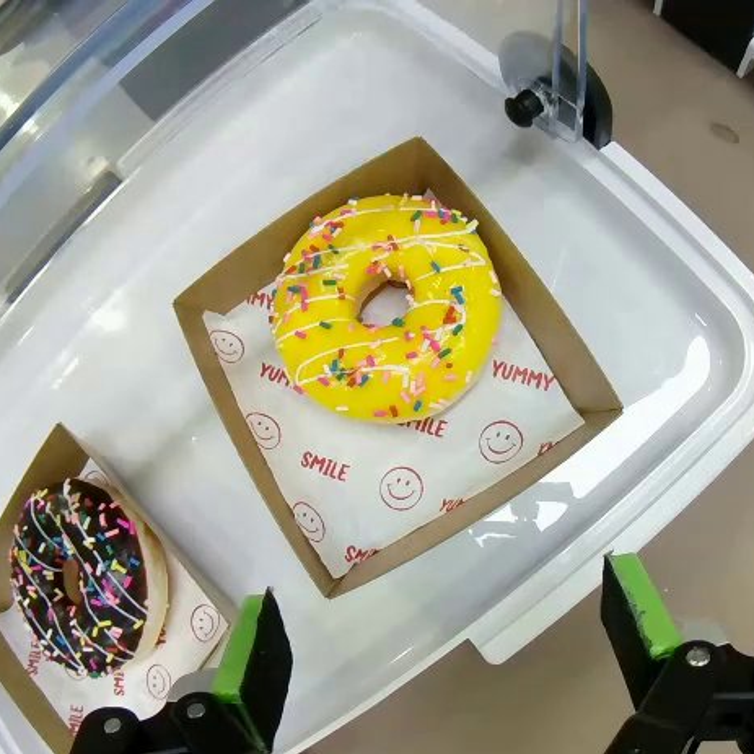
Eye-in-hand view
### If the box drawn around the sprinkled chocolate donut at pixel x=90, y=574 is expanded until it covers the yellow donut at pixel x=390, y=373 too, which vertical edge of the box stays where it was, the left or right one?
Left.

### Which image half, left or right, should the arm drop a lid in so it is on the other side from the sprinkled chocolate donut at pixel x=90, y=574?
Right.

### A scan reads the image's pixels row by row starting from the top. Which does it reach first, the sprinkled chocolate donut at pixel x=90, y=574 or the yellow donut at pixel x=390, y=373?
The yellow donut.

